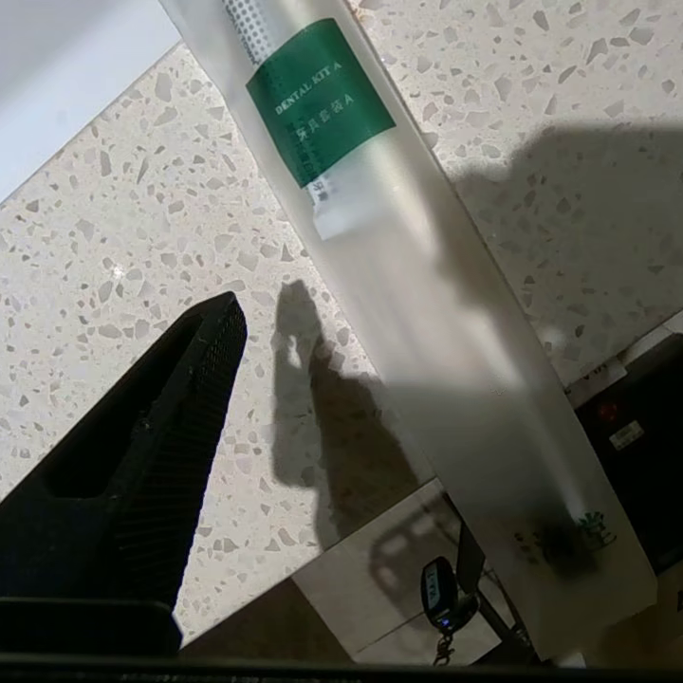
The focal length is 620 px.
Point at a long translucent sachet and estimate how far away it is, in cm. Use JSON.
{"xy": [419, 285], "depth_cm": 14.7}
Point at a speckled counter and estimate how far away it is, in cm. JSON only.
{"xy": [2, 360], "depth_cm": 18.0}
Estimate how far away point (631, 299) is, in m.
0.149
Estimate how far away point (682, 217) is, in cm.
14.5
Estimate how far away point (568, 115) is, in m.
0.148
